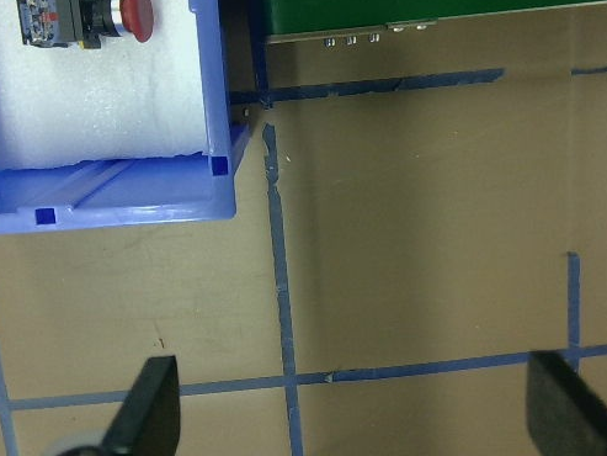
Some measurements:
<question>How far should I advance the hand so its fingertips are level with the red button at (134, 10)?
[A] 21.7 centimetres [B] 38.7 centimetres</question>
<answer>[A]</answer>
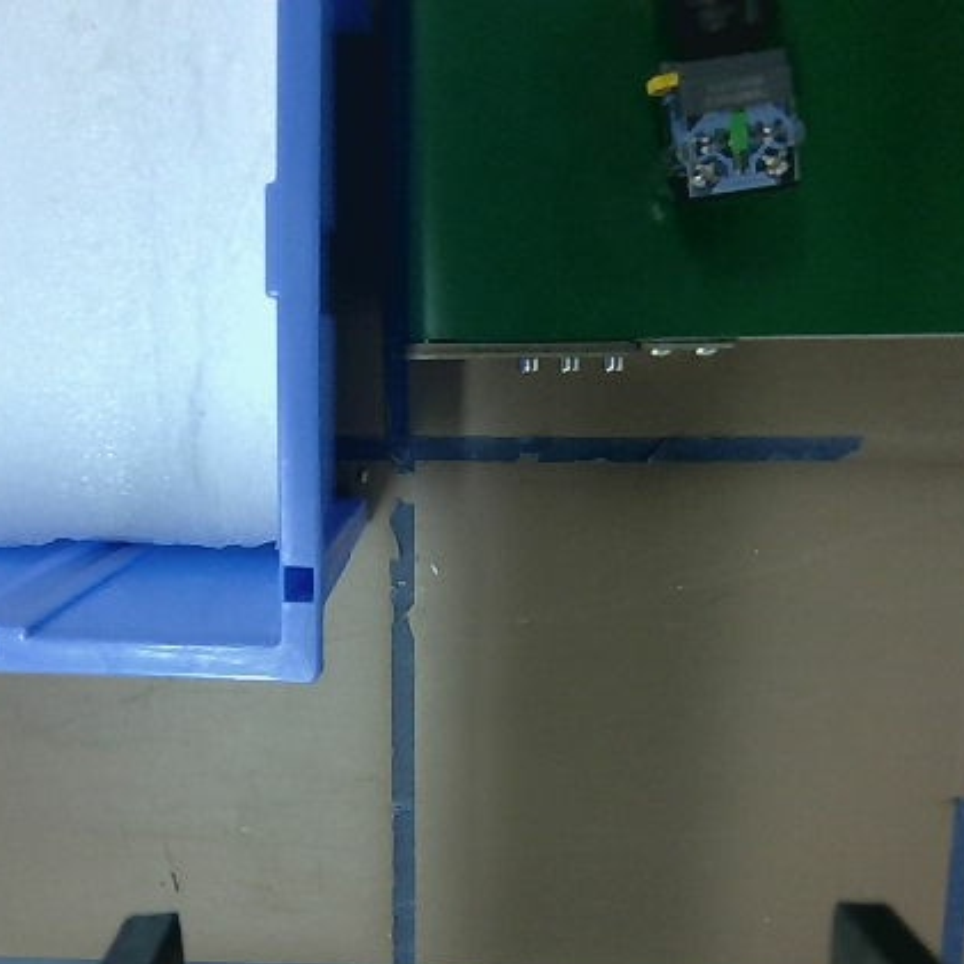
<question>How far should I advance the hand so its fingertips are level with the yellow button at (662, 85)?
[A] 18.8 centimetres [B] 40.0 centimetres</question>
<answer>[A]</answer>
